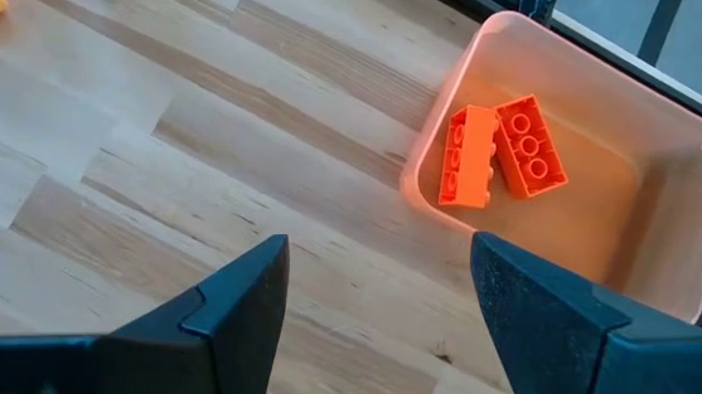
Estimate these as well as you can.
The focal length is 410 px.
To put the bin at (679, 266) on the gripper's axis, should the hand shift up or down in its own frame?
down

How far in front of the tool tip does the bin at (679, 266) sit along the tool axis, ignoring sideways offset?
5.0 in

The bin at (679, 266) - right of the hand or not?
yes

